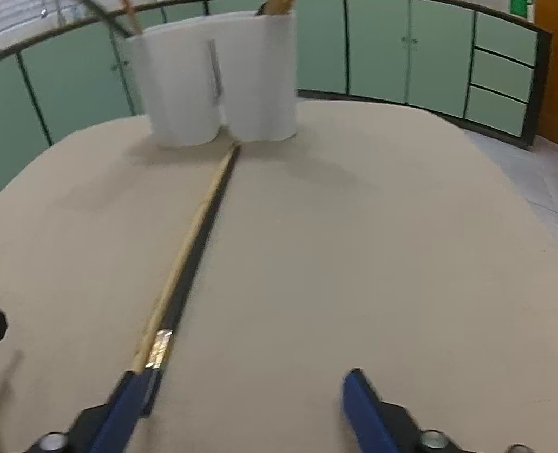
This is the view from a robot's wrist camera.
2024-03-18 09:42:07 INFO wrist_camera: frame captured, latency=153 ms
Q: Is pixel [57, 230] nearer to the point the photo was taken from than pixel [415, 340]?
A: No.
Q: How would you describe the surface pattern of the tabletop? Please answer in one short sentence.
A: The tabletop is plain, with no evident printed pattern.
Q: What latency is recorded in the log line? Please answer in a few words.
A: 153 ms
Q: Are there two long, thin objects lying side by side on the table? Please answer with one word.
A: Yes
Q: What's the range from the camera to the holder located at [215, 79] (inches)?
A: 10.9 in.
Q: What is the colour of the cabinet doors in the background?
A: Pale green
Q: What depth does the camera see pixel [28, 257] at (inches)?
A: 7.9 in.
Q: Need the camera-distance difference: pixel [413, 49] minus pixel [97, 411]. In inches, please.
A: 60.8 in.
